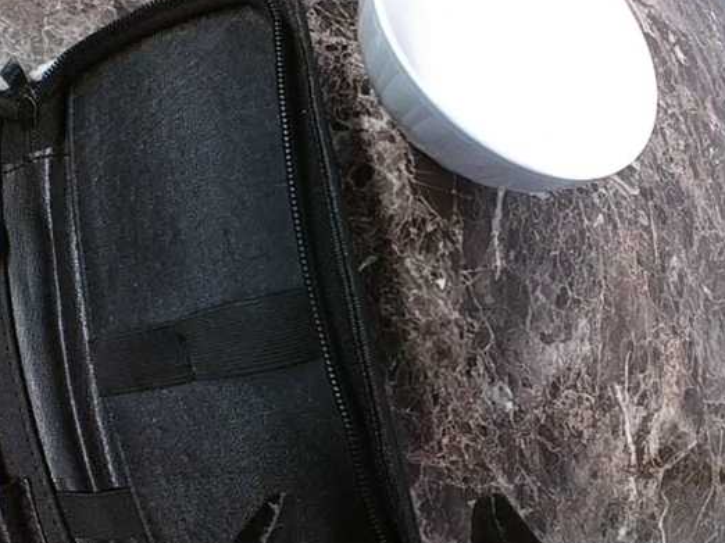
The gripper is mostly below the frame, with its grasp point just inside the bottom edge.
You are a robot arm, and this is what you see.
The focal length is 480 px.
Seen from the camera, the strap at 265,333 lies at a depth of 0.13 m.
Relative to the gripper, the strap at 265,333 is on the left.
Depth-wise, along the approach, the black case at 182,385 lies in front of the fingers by 0.04 m.
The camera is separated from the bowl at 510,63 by 0.13 m.
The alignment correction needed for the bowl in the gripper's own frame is 0.04 m right and 0.09 m up.
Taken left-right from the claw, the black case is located 0.06 m left.
